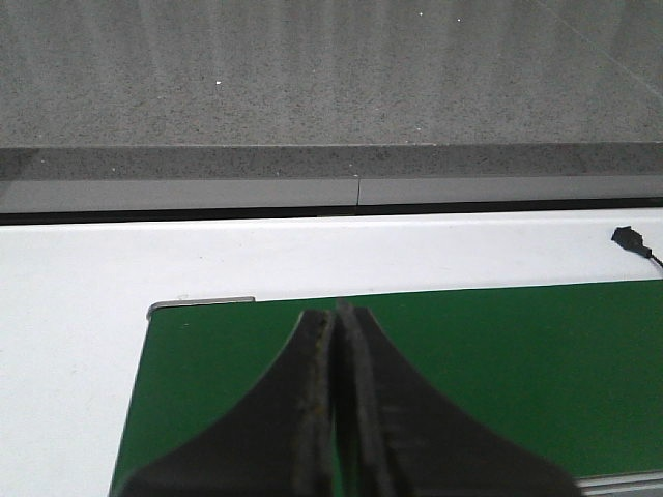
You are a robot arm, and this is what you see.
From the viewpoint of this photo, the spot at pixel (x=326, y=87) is 0.627 metres away.
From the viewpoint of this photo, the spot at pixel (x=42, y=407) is 0.392 metres away.
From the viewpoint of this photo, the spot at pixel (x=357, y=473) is 0.074 metres away.
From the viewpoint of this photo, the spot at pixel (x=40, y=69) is 0.642 metres away.
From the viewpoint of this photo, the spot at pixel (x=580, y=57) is 0.720 metres away.
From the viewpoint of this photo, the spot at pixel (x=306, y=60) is 0.691 metres away.
